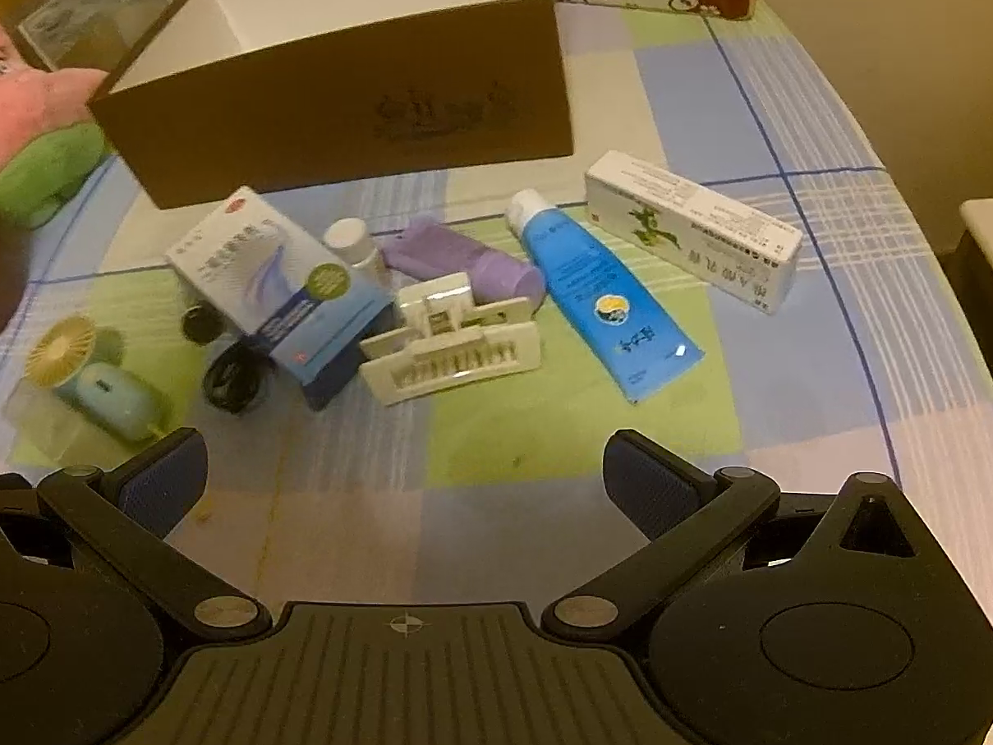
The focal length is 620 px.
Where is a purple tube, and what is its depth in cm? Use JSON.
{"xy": [427, 250], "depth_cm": 35.6}
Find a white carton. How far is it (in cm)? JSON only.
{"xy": [728, 243], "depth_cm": 27.4}
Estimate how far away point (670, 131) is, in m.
0.38
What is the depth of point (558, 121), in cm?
37.3
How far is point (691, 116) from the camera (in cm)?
38.7
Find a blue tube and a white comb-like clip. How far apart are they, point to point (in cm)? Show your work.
Blue tube: at (595, 292), depth ≈ 30.9 cm
White comb-like clip: at (454, 340), depth ≈ 27.6 cm
Offset across the image ≈ 8.0 cm
Depth offset = 30.9 - 27.6 = 3.3 cm
Distance = sqrt(offset across the image^2 + depth offset^2) = sqrt(8.0^2 + 3.3^2) = 8.7 cm
